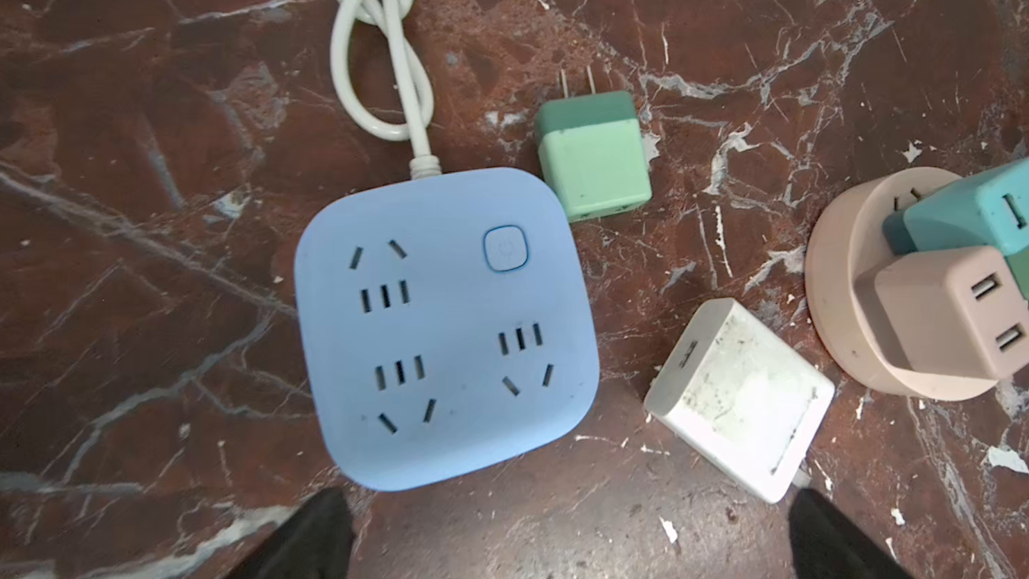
Does the blue square power strip near (442, 295) measure less than 40 mm from side to side? True or false?
Answer:
false
teleop here, will the light green adapter near (590, 142) fit between the pads at 27 mm open? True or false?
Answer:
false
what is distance between the blue square power strip near (442, 295) and the white adapter near (738, 394)
Answer:
119 mm
